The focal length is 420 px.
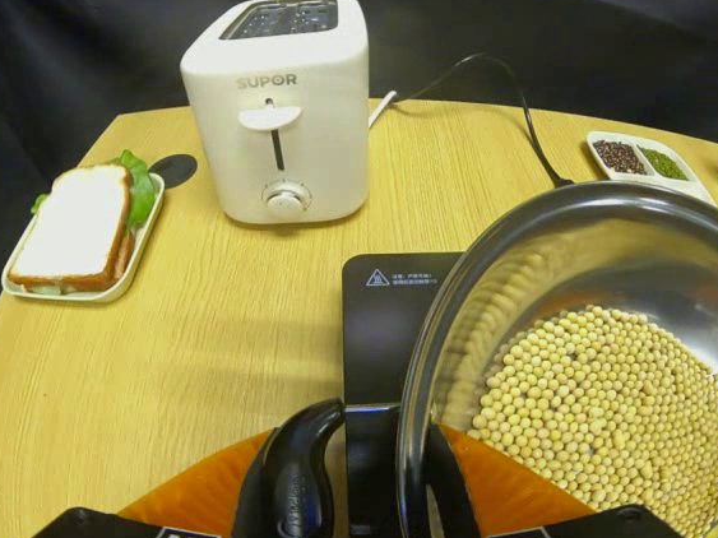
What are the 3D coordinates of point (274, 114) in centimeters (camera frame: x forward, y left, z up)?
(21.5, 4.9, 10.1)

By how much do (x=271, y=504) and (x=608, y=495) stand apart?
6.00 inches

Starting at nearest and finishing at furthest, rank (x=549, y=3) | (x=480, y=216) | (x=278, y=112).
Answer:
(x=278, y=112) → (x=480, y=216) → (x=549, y=3)

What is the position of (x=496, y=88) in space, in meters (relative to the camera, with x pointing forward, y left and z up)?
(0.492, -0.190, 0.284)

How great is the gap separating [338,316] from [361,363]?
7.1cm

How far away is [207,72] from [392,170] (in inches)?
8.14

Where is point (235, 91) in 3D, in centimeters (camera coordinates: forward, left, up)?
(20.2, 7.0, 11.3)

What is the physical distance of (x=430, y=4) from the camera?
390 millimetres

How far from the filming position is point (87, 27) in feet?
1.112

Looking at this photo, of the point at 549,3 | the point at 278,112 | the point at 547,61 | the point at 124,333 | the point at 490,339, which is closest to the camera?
the point at 490,339

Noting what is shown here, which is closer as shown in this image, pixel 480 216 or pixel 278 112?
pixel 278 112

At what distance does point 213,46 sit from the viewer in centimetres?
19.9

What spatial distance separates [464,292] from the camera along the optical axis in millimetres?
141

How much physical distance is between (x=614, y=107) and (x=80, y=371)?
760mm

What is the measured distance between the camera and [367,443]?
0.163 meters

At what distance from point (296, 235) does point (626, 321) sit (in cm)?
23.7

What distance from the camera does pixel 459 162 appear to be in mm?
374

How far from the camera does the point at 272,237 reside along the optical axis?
0.301m

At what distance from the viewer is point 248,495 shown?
0.092 metres

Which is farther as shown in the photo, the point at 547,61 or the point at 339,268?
the point at 547,61

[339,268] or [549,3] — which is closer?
[339,268]

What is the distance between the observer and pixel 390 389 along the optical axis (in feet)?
0.609

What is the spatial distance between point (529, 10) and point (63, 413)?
665 millimetres
